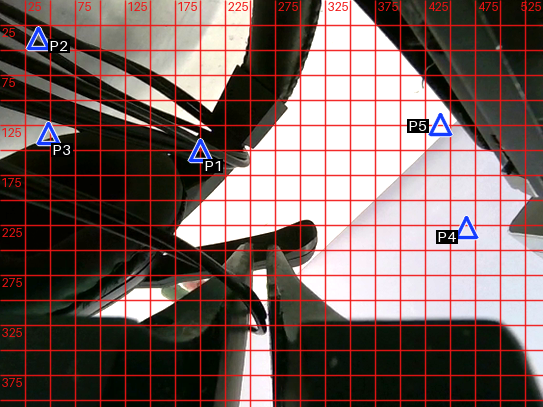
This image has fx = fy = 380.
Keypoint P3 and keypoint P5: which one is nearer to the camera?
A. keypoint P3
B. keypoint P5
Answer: A
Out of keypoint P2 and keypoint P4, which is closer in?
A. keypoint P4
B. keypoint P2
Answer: B
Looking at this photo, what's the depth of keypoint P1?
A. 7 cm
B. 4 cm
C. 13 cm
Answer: C
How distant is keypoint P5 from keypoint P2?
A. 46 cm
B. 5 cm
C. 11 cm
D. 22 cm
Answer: A
